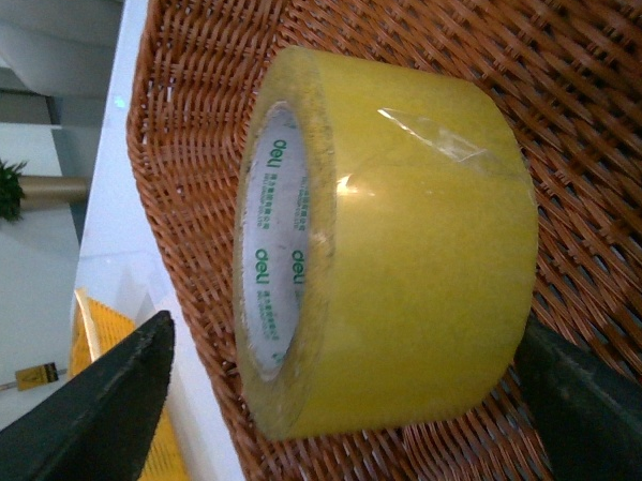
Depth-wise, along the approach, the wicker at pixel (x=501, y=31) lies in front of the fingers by 69 mm.
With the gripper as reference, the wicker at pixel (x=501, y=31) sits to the right.
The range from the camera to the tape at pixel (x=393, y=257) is 81 mm.
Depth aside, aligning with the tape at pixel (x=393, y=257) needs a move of 9 mm right and 24 mm up.
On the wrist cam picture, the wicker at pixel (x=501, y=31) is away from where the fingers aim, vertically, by 57 mm up.
